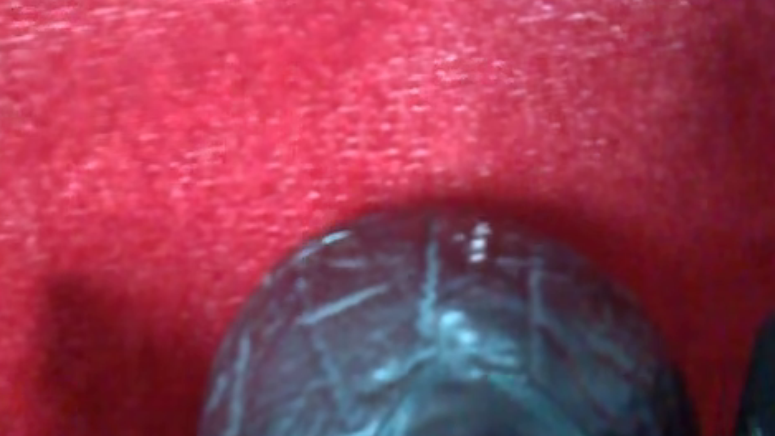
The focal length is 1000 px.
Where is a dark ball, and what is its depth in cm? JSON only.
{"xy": [435, 375], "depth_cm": 10.5}
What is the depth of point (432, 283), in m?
0.110
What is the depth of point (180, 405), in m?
0.155
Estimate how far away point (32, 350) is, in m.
0.153
